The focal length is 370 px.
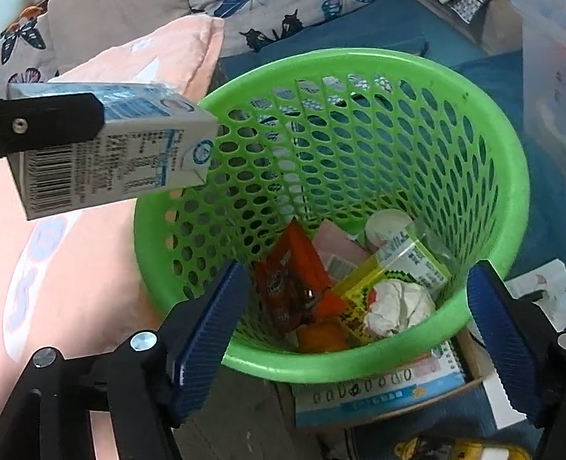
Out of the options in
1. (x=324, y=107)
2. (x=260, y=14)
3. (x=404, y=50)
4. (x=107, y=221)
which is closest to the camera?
(x=107, y=221)

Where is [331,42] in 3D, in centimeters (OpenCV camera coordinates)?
(12.4, -52.9, 95.9)

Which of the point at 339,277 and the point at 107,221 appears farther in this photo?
the point at 339,277

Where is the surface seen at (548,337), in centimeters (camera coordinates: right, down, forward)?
(6.0, 2.8, 6.9)

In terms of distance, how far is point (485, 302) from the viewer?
0.309 ft

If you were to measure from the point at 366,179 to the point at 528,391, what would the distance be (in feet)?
1.180

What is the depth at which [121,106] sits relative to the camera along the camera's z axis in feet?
0.525

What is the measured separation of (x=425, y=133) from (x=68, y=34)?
134.8cm

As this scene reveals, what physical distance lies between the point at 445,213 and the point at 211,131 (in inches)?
9.86

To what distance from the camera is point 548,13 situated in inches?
15.52

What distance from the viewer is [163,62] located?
45.1 centimetres

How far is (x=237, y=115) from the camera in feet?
1.073

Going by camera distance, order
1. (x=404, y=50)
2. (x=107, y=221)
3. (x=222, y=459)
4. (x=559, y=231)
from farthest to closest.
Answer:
(x=404, y=50), (x=559, y=231), (x=107, y=221), (x=222, y=459)

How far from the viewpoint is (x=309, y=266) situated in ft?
1.093

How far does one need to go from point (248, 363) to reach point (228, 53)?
43.98 inches

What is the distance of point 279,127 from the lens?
352 mm

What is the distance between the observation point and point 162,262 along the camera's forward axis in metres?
0.240

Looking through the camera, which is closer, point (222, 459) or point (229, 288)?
point (229, 288)

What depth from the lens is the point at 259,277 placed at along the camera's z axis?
0.385m

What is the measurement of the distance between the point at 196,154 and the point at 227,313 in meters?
0.113

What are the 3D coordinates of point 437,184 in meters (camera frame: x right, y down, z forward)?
(0.147, -0.041, 0.332)

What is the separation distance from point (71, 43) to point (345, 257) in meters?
1.307
